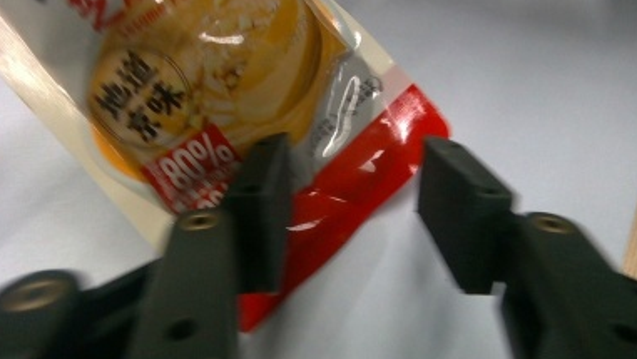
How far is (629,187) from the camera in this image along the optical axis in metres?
0.135

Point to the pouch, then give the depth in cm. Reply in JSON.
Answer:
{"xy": [228, 74], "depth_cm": 9.9}

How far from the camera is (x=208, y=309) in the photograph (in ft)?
0.169

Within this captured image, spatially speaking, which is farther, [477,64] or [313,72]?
[477,64]

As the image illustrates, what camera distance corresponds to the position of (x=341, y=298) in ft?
0.363

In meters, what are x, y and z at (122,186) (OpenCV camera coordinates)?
(-0.053, 0.002, 0.099)

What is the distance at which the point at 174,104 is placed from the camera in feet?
0.318

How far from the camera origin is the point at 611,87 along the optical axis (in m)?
0.158

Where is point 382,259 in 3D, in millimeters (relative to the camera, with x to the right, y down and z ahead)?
(21, 26, 117)

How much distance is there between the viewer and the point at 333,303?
4.32 inches

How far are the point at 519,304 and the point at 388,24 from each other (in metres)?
0.137

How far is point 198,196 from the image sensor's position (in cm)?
9.7

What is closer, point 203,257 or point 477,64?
point 203,257

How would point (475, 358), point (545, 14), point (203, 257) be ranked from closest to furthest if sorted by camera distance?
point (203, 257)
point (475, 358)
point (545, 14)

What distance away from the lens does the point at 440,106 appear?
0.146 m

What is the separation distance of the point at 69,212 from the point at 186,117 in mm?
54

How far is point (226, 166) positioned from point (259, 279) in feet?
0.108

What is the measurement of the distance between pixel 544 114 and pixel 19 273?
7.64 inches
